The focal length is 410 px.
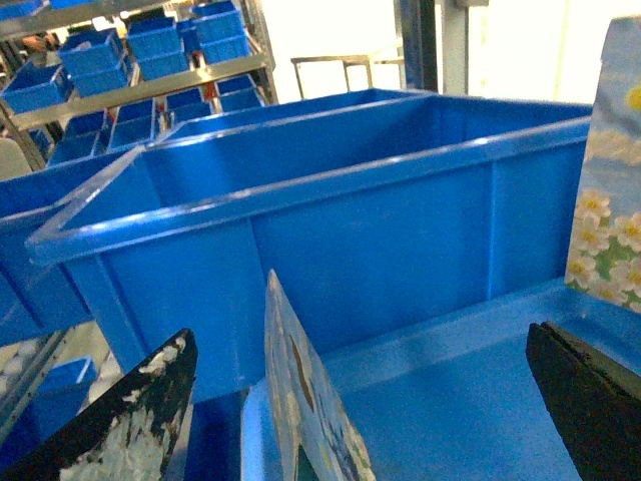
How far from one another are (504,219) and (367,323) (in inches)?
5.81

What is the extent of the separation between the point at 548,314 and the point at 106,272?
365 millimetres

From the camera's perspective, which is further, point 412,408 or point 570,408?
point 412,408

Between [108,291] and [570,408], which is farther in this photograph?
[108,291]

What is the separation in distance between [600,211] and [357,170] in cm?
15.3

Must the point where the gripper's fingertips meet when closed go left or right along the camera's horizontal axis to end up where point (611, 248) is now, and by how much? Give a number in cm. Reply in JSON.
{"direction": "right", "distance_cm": 16.1}

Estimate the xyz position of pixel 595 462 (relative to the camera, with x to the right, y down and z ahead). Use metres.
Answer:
(0.054, 0.043, 0.081)

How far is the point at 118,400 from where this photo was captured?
7.2cm

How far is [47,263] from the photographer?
0.835 ft

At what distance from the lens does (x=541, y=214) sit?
35.2 cm

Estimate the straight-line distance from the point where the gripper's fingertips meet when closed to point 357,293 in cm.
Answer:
23.8

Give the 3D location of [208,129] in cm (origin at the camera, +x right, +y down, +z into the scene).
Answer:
(-25.3, -25.0, 84.8)

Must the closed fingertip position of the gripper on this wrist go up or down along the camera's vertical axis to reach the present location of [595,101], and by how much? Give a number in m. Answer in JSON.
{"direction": "up", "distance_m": 0.102}

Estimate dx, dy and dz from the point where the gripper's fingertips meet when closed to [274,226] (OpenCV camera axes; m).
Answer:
(-0.048, -0.038, 0.190)

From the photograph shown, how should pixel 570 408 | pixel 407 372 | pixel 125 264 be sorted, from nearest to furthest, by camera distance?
pixel 570 408
pixel 125 264
pixel 407 372

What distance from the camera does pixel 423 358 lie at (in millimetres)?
357

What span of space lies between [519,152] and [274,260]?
208mm

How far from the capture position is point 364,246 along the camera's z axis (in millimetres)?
320

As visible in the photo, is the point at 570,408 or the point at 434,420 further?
the point at 434,420

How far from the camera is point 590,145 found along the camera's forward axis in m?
0.227

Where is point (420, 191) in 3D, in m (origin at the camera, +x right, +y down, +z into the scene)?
(0.071, -0.044, 0.313)

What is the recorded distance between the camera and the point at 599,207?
236mm

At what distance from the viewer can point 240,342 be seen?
1.069 feet

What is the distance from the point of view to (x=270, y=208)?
0.277m

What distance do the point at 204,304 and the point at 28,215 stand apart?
31.9 cm

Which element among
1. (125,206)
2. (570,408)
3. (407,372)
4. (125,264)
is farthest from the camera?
(125,206)

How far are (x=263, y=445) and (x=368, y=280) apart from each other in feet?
0.482
